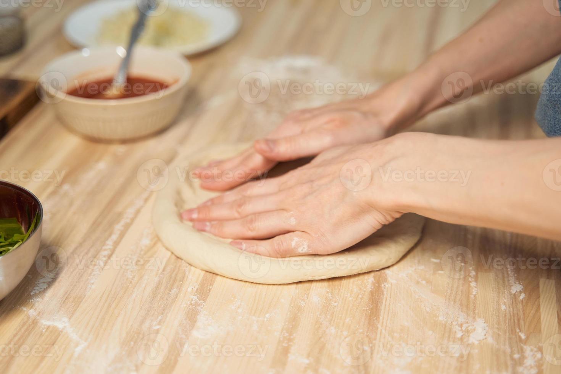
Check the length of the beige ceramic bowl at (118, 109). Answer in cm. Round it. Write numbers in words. Fourteen centimetres
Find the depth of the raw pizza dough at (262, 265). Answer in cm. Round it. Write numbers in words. Sixty centimetres
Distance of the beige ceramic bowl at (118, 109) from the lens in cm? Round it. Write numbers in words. Seventy centimetres
